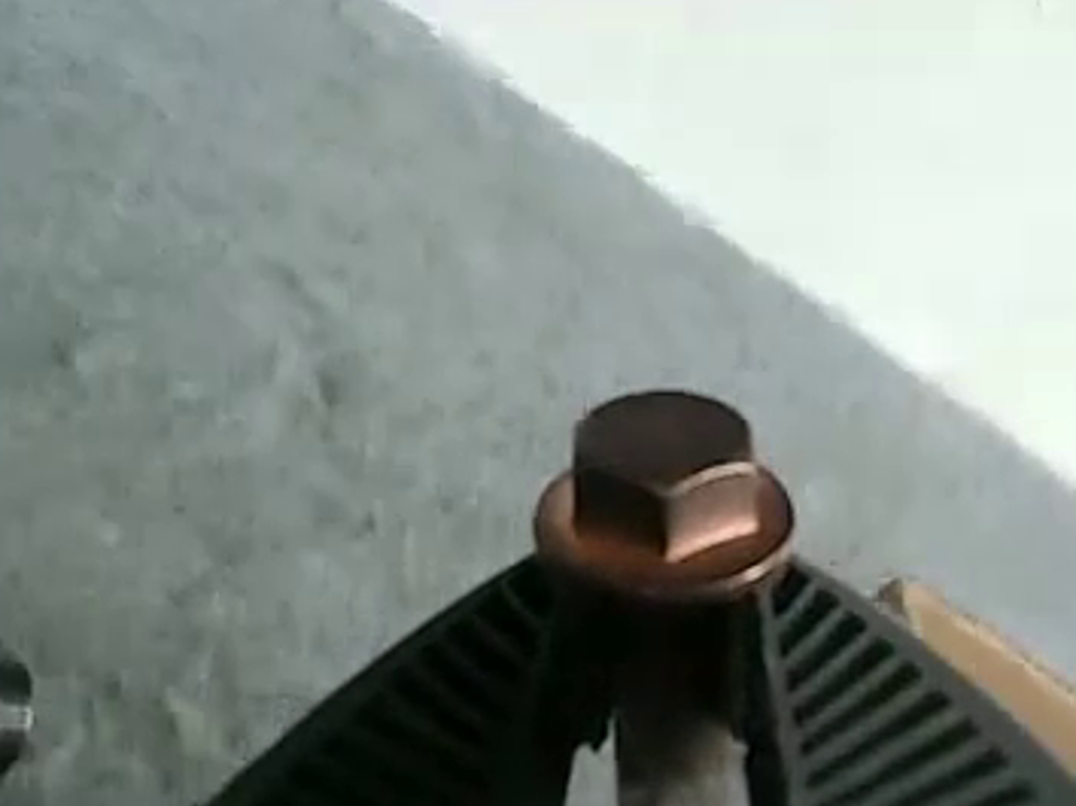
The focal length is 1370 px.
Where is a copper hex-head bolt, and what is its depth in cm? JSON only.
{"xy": [667, 509], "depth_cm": 11.0}
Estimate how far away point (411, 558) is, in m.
0.308
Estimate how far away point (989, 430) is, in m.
0.669
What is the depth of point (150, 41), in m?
0.351
